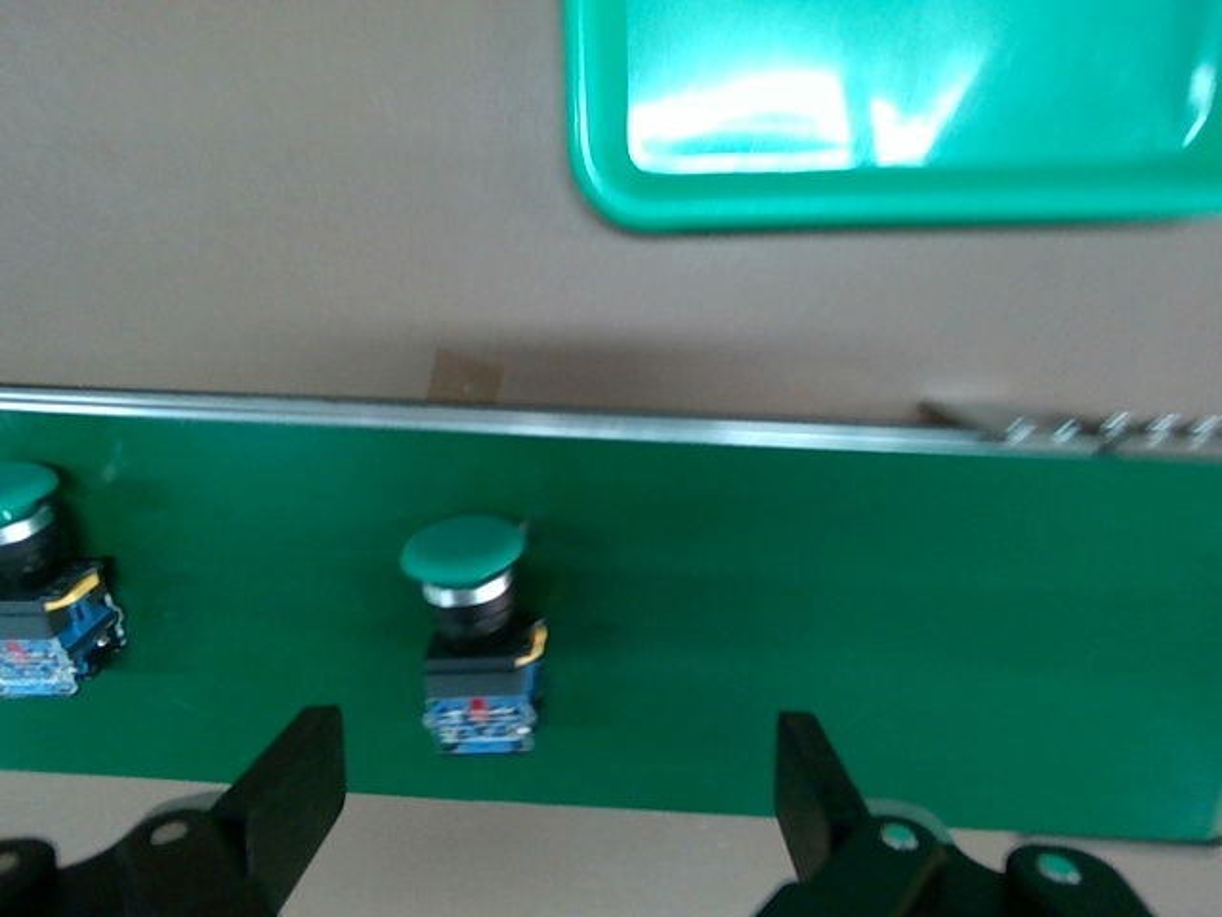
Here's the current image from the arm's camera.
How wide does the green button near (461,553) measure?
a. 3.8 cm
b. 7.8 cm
a. 3.8 cm
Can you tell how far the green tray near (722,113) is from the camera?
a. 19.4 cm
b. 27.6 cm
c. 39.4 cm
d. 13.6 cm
b. 27.6 cm
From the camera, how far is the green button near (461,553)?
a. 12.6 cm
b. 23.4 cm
b. 23.4 cm
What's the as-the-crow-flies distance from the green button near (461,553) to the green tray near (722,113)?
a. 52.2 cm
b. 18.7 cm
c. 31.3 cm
b. 18.7 cm
